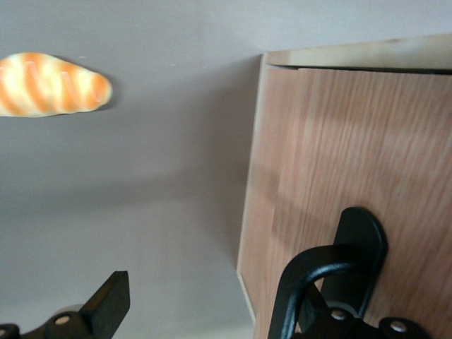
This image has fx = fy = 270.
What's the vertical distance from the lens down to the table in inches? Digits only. 14
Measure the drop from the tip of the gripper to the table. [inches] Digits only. 9
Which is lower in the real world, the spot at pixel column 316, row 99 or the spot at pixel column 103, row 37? spot at pixel column 103, row 37
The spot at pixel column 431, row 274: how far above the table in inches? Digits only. 11
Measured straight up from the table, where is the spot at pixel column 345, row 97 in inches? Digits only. 8
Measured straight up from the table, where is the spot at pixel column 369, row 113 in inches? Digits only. 9
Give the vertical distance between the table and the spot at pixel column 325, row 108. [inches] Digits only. 7
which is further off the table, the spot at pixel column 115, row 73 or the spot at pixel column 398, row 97 spot at pixel column 398, row 97
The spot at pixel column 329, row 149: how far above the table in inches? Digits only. 8
